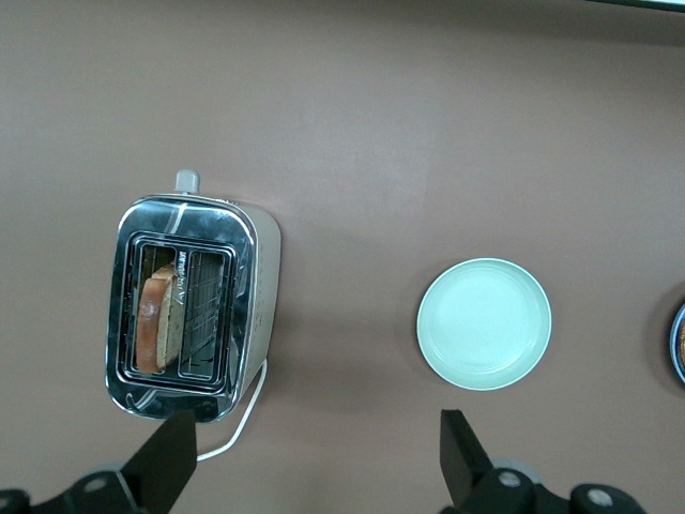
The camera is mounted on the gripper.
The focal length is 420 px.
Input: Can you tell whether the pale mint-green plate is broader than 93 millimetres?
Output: Yes
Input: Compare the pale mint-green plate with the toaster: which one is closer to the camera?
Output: The toaster
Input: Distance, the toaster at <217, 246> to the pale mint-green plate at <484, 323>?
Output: Approximately 406 millimetres
